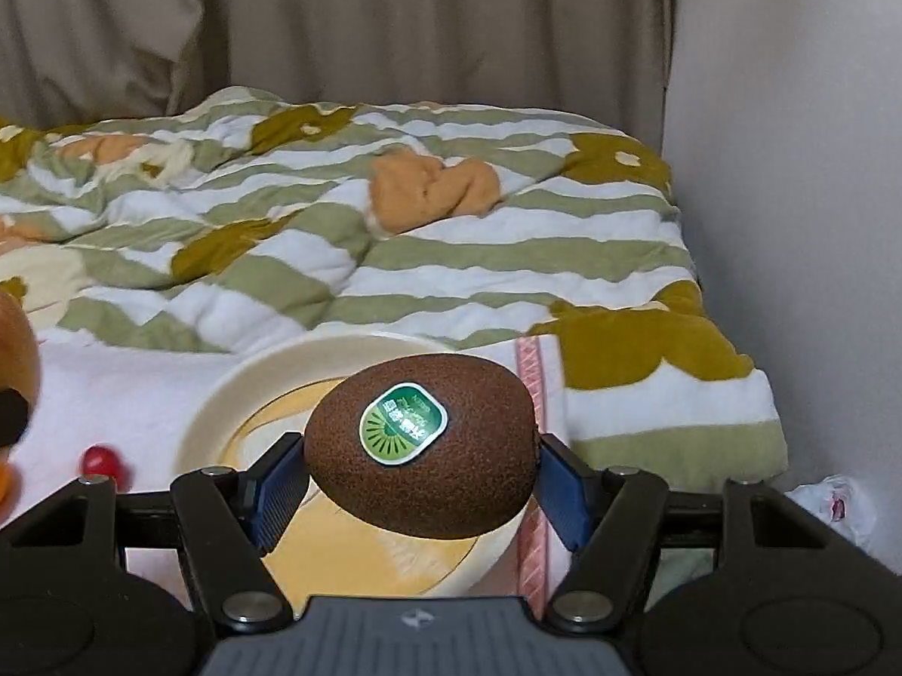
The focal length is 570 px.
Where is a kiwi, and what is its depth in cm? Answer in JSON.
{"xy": [460, 484], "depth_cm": 11.5}
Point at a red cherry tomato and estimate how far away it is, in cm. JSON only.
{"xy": [99, 460], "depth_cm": 30.3}
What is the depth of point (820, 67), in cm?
55.9
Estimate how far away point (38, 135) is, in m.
1.025
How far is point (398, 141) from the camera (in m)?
1.029
